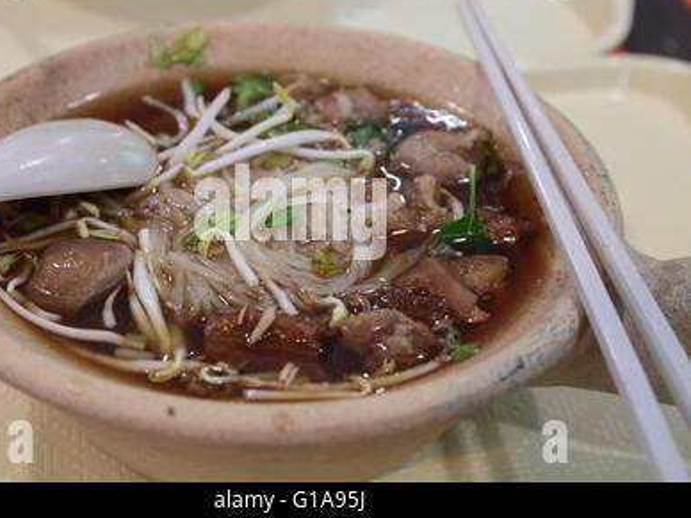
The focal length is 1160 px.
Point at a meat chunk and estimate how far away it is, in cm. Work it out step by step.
Position in the image: (271, 342)
Edges: (205, 339), (321, 346)
Apparent span = √((321 - 205)² + (346 - 339)²) = 116 px
Actual span ≈ 3.2 cm
Distance from the camera = focal length · actual span / apparent span = 1160 · 3.2 / 116 = 32.0 cm
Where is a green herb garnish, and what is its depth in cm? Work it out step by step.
Position in the image: (465, 226)
Edges: (458, 251), (476, 168)
Apparent span = √((476 - 458)² + (251 - 168)²) = 85 px
Actual span ≈ 2.6 cm
Distance from the camera = focal length · actual span / apparent span = 1160 · 2.6 / 85 = 35.5 cm
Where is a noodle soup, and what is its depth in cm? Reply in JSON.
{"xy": [273, 280], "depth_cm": 34.1}
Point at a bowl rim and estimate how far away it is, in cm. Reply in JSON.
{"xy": [225, 412], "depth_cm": 27.6}
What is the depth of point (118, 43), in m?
0.408
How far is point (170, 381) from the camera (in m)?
0.310
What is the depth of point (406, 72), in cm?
41.2
